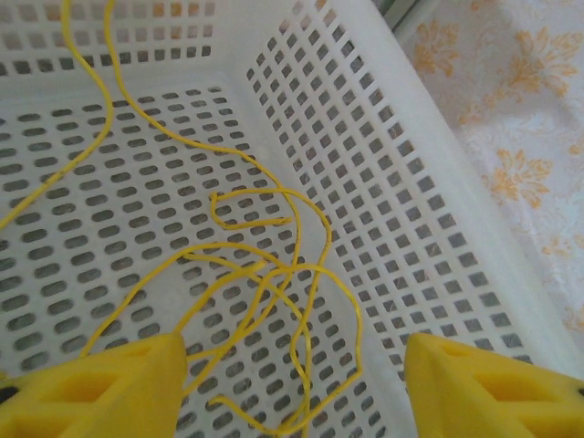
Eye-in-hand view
gripper advance to level with the white basket located at (305, 86) (mm): 159
the white basket located at (305, 86) lateral position vs fingertips (mm; positive means left): -5
vertical gripper jog to the white basket located at (305, 86) in wrist frame (mm; count down as positive): -49
